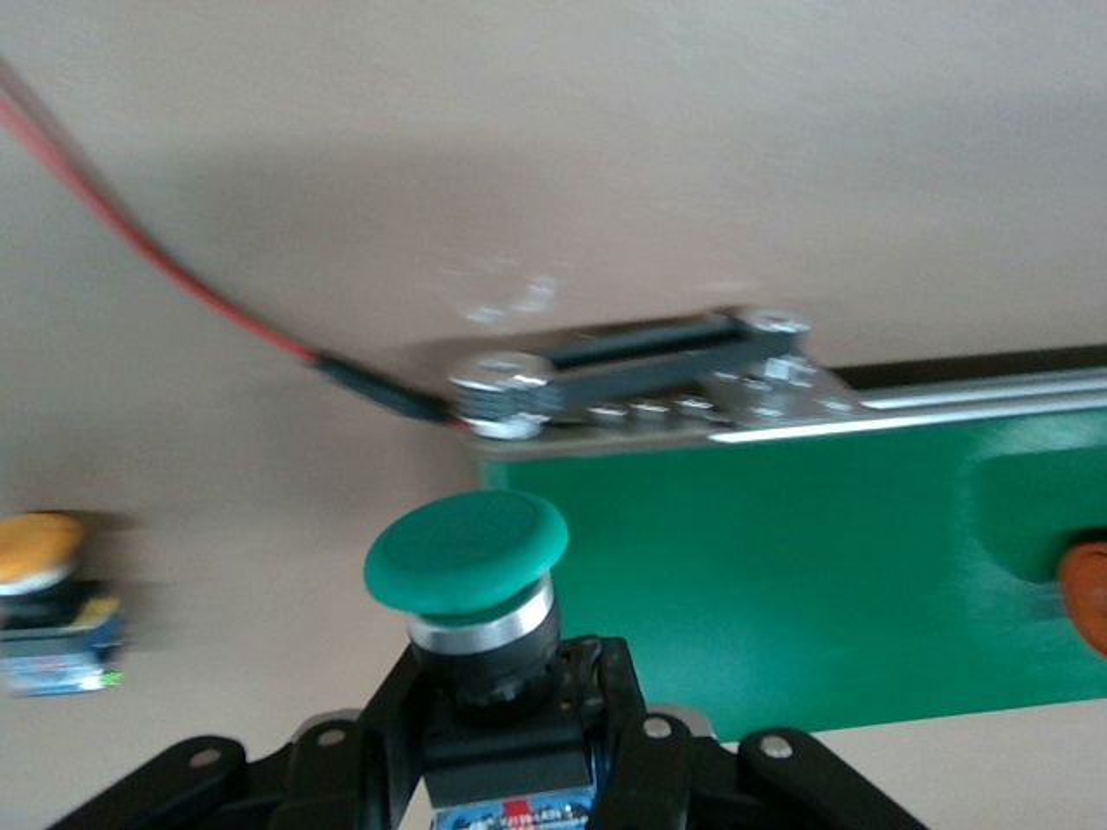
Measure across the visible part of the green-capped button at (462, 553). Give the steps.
Actual size ~ 3.8 cm
Opposite edges: (369, 553), (561, 553)
Apparent size = 561 - 369 = 192 px
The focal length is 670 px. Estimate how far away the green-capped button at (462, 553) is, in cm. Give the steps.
Distance from the camera = focal length * actual size / apparent size = 670 * 3.8 / 192 = 13.3 cm
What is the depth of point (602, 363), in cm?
23.1
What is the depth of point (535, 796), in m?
0.128
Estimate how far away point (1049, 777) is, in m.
0.444
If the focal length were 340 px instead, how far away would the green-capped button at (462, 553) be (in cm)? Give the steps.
Distance from the camera = focal length * actual size / apparent size = 340 * 3.8 / 192 = 6.7 cm
